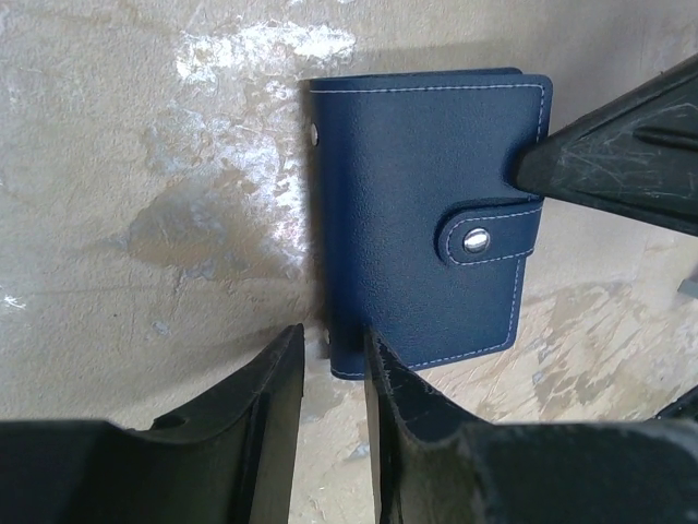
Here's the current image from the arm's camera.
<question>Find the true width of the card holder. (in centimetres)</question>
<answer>7.8 centimeters</answer>
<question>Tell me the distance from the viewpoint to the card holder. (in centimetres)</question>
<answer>14.1 centimeters</answer>
